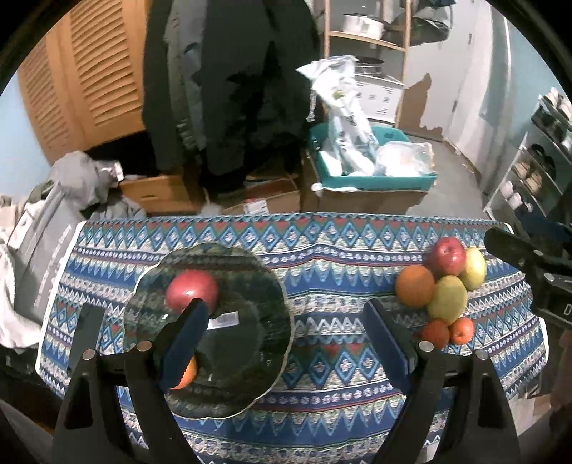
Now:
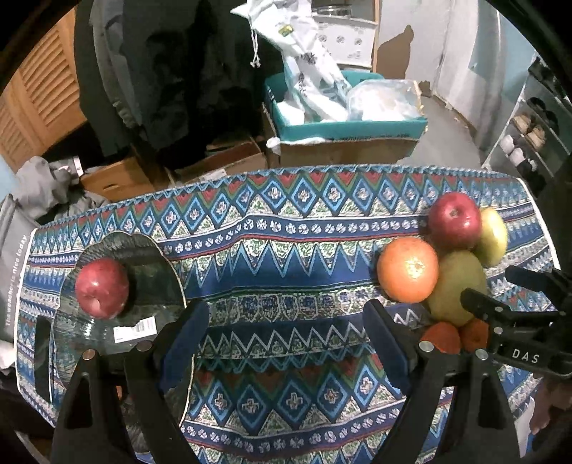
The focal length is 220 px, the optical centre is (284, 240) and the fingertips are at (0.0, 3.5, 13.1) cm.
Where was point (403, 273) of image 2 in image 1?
[412, 288]
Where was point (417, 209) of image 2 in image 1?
[422, 248]
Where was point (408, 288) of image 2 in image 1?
[415, 298]
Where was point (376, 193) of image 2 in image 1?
[396, 236]
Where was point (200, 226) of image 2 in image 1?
[275, 247]
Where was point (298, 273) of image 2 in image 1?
[347, 283]
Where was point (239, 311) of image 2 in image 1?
[314, 304]
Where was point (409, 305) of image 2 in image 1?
[414, 309]
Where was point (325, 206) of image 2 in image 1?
[363, 242]
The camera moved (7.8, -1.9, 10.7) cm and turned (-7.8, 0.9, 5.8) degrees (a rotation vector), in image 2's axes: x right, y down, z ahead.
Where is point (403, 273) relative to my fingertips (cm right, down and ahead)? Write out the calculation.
Same point in image 1: (412, 288)
Lens distortion: too large to triangulate
Depth ≈ 16.7 cm
Right of the camera ≈ 10.2 cm
Down from the camera ≈ 2.9 cm
Offset = (right, down, depth) - fingertips = (10.2, 2.9, 16.7) - (0.0, 3.5, 13.1) = (10.2, -0.6, 3.6) cm
Would the fingertips close on that exact spot? no
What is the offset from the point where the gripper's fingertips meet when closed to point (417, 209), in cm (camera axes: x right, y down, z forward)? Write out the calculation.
Same point in image 1: (422, 248)
Lens distortion: too large to triangulate
Depth ≈ 24.5 cm
Right of the camera ≈ 17.1 cm
Down from the camera ≈ -4.1 cm
Offset = (right, down, depth) - fingertips = (17.1, -4.1, 24.5) - (0.0, 3.5, 13.1) = (17.1, -7.6, 11.4) cm
Would the fingertips close on that exact spot? no
